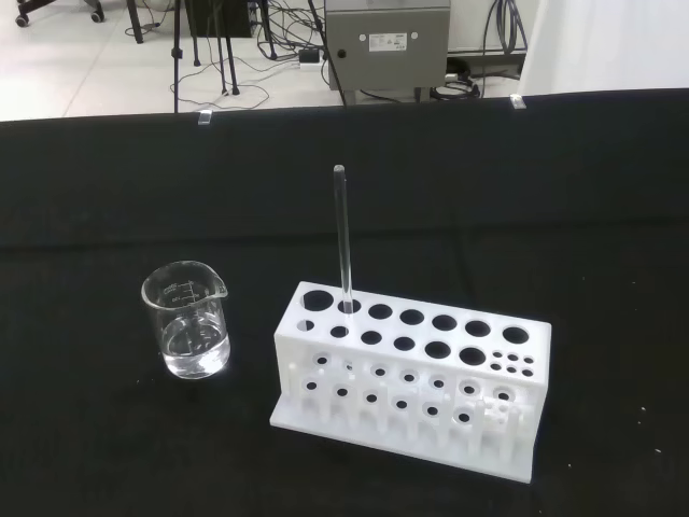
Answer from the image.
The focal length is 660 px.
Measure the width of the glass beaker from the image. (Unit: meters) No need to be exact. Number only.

0.06

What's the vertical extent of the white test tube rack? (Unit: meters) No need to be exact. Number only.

0.09

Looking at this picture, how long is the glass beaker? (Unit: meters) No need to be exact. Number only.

0.11

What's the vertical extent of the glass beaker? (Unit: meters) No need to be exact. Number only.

0.10

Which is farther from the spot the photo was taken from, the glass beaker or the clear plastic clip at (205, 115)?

clear plastic clip

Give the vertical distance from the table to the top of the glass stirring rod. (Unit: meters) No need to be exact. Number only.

0.25

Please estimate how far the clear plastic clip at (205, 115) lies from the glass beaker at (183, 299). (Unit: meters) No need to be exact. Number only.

0.48

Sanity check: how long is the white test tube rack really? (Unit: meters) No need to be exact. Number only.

0.23

